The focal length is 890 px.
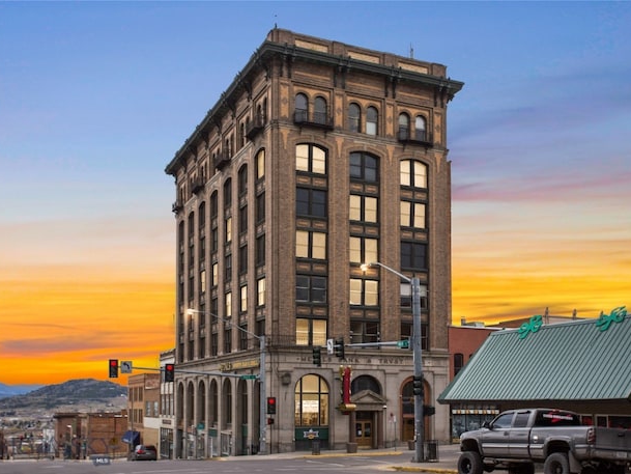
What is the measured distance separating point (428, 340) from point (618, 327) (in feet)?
136

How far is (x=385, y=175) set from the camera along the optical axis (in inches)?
2885

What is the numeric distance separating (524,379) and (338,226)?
36380 mm

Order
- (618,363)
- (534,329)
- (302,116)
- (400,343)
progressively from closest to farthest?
(618,363) < (534,329) < (400,343) < (302,116)

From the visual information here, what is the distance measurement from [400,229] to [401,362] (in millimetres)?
10917

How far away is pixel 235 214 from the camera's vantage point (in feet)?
259

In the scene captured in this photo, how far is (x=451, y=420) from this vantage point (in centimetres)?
7569

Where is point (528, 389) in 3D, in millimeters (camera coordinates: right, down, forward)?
(8428, 6014, 34925)

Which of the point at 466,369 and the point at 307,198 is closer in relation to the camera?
the point at 466,369

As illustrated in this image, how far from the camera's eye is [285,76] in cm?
6995

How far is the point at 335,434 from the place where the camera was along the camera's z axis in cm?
6874

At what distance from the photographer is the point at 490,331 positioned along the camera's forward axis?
257 ft

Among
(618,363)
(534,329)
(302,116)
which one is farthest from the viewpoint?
(302,116)

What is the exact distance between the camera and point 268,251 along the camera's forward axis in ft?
228

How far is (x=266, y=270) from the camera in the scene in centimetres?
6990

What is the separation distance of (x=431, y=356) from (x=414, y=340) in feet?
94.6

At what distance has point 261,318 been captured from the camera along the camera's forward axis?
71.0 meters

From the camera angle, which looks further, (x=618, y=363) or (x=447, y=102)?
(x=447, y=102)

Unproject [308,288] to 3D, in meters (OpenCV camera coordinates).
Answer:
(-0.57, 4.09, 69.88)

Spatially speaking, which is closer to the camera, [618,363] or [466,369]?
[618,363]

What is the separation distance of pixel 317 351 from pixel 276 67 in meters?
25.3

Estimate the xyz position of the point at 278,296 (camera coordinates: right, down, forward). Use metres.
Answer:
(-2.88, 4.56, 68.45)

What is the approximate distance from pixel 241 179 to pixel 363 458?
31.7 m
